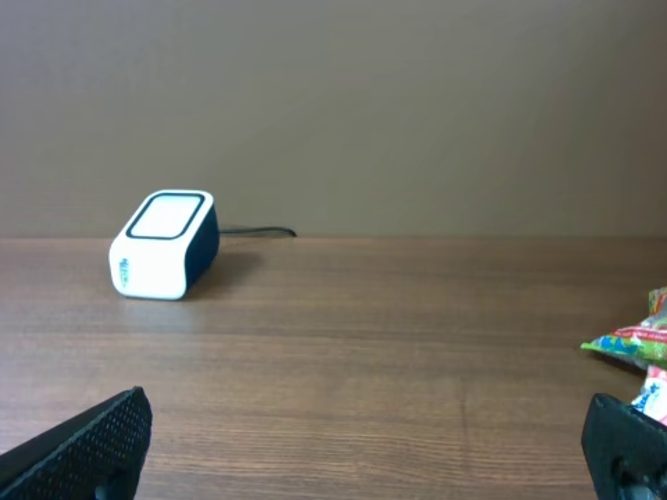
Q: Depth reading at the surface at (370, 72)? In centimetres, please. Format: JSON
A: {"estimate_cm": 55.1}
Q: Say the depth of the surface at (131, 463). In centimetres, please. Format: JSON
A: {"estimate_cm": 9.1}
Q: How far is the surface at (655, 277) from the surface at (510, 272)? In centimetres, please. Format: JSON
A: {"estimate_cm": 16.7}
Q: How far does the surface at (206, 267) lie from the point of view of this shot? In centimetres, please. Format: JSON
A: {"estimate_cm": 56.6}
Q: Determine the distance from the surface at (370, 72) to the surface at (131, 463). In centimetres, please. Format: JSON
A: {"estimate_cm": 53.5}
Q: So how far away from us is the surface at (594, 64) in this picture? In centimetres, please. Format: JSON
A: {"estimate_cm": 51.7}
